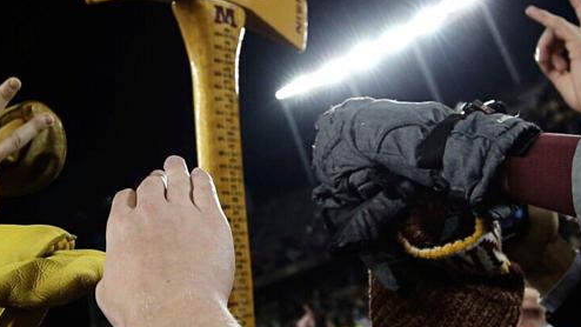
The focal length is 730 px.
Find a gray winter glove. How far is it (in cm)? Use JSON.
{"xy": [405, 164], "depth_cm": 72.3}
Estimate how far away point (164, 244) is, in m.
0.53
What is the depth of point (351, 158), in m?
0.76
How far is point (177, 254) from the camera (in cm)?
52.0
